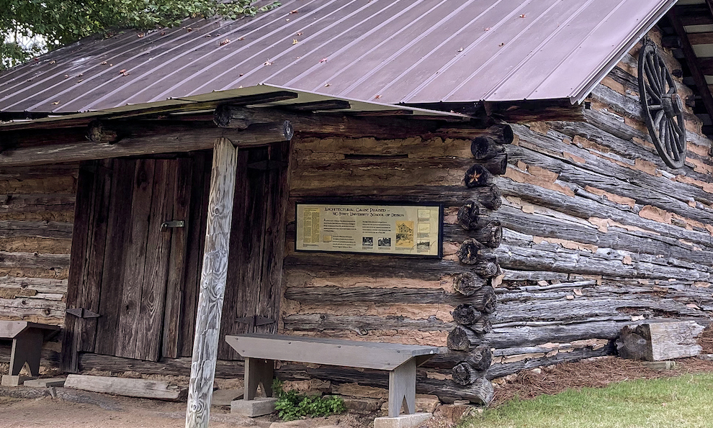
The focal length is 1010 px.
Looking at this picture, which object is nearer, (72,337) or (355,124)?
(355,124)

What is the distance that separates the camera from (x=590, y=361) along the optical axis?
10.7 meters

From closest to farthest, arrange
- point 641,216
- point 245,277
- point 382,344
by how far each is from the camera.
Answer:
point 382,344, point 245,277, point 641,216

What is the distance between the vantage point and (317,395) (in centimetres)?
921

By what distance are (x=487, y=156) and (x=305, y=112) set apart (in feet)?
6.43

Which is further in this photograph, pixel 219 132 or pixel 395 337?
pixel 395 337

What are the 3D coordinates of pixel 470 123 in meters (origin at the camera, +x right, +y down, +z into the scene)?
(0.99, -0.78, 8.63)

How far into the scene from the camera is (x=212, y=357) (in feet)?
22.8

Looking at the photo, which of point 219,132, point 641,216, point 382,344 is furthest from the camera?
point 641,216

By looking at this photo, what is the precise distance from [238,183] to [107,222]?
1.88 m

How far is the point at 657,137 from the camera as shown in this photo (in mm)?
12069

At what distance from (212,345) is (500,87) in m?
3.02

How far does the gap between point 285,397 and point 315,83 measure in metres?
2.81

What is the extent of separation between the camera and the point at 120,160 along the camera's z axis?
10799mm

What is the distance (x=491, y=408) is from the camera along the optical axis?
8606 millimetres

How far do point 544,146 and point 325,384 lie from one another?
10.0ft

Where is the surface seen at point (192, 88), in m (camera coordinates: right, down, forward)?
(-1.52, -1.17, 9.30)

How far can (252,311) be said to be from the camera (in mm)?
9741

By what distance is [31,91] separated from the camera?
11675 millimetres

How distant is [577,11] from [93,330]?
606cm

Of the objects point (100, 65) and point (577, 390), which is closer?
point (577, 390)

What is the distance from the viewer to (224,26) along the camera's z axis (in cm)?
1268

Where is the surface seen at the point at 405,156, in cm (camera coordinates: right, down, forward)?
(45, -52, 904)
